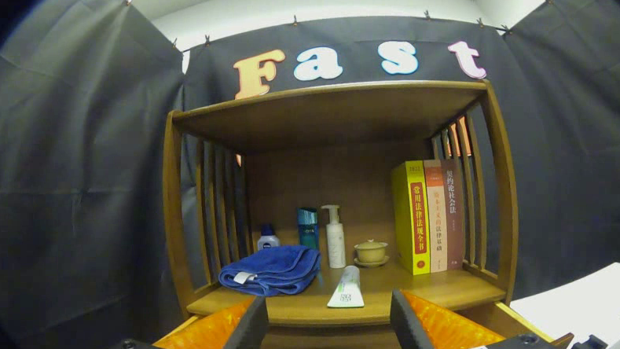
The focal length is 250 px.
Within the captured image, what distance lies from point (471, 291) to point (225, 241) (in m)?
0.537

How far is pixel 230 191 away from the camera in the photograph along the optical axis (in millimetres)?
630

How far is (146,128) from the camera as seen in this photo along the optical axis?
0.854 meters

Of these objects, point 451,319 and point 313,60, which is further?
point 313,60

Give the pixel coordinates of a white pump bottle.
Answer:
[334,236]

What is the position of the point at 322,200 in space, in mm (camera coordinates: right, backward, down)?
(32, -658, 78)

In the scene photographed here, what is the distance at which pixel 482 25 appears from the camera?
84.7cm

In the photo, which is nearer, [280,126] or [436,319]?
[436,319]

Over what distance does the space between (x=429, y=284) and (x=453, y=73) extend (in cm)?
94.1

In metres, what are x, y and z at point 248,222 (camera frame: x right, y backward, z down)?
(-0.171, -0.675, 0.148)

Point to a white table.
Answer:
(597, 314)

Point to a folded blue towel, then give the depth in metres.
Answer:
[271,270], 0.448 metres

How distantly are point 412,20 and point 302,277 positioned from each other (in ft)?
4.205

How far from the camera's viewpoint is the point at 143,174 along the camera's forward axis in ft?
2.660

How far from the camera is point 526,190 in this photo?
708 mm

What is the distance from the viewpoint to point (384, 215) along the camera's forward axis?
61.9 centimetres

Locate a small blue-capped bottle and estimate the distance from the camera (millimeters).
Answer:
(268, 237), 637 millimeters

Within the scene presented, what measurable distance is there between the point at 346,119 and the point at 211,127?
27.3 cm

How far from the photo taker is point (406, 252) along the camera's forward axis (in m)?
0.501

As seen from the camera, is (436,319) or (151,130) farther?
(151,130)

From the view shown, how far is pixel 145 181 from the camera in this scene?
2.690 ft

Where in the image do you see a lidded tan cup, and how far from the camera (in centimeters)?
(371,251), 54.8 centimeters
